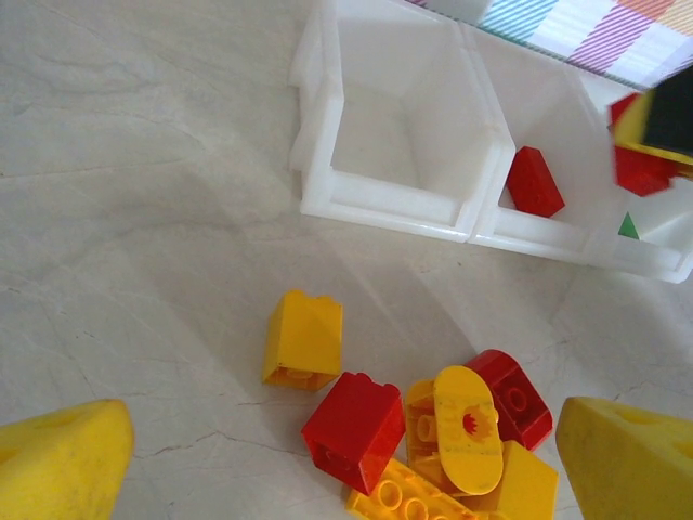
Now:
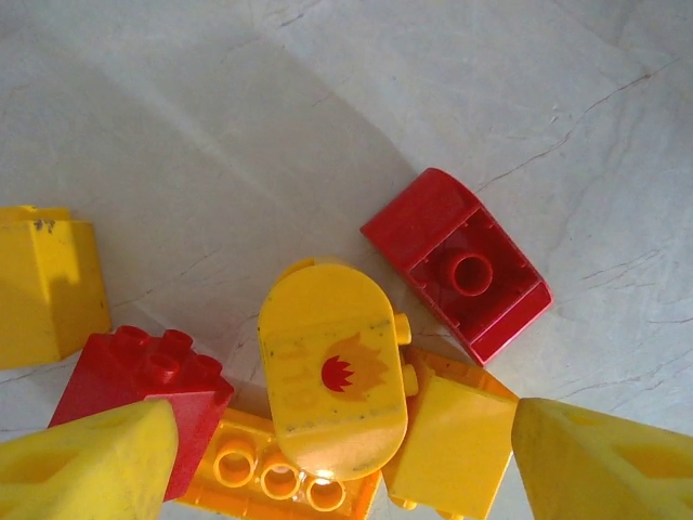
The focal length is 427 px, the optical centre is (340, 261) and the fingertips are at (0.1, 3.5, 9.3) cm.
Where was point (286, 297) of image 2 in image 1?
[447, 376]
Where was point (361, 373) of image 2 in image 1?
[480, 427]
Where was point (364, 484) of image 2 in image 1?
out of view
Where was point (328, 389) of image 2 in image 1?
[466, 431]
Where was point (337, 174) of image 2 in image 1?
[441, 341]
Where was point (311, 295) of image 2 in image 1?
[458, 378]
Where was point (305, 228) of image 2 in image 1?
[426, 362]
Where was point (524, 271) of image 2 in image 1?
[540, 403]
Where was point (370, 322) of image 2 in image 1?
[483, 400]
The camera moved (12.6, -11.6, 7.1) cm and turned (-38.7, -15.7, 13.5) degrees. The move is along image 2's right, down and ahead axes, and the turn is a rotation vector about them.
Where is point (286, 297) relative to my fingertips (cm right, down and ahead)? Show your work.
In image 1: (447, 376)
Lens distortion: small
Corrected for the turn = (447, 376) rotated by (38.7, 15.7, -13.5) degrees = (594, 17)
Shift in x = 594 - 286 = 308 px
Pixels from centre = 594 - 340 = 254 px
Depth = (focal length · move right - pixels from centre · move ahead) / shift = (427 · 12.6 - 254 · 7.1) / 308 = (5380.2 - 1803.4) / 308 = 3576.8 / 308 = 11.6 cm
Right of the camera = (x - centre x) · depth / focal length = (286 - 340) · 11.6 / 427 = -1.5 cm
Down from the camera = (y - centre y) · depth / focal length = (297 - 261) · 11.6 / 427 = 1.0 cm
Offset = (right, down, depth) - fingertips = (-1.5, 1.0, 11.6) - (0.1, 3.5, 9.3) = (-1.6, -2.5, 2.3) cm
Between the fingers? no
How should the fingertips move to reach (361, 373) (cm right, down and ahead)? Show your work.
In image 1: (480, 427)
Lens distortion: small
Corrected for the turn = (480, 427) rotated by (38.7, 15.7, -13.5) degrees = (634, 69)
Shift in y = 69 - 373 = -304 px
Pixels from centre = 69 - 261 = -192 px
Depth = (focal length · move down - pixels from centre · move ahead) / shift = (427 · (-11.6) - (-192) · 7.1) / (-304) = (-4953.2 - (-1363.2)) / (-304) = -3590 / (-304) = 11.8 cm
Right of the camera = (x - centre x) · depth / focal length = (361 - 340) · 11.8 / 427 = 0.6 cm
Down from the camera = (y - centre y) · depth / focal length = (373 - 261) · 11.8 / 427 = 3.1 cm
Offset = (right, down, depth) - fingertips = (0.6, 3.1, 11.8) - (0.1, 3.5, 9.3) = (0.5, -0.4, 2.5) cm
Between the fingers? no
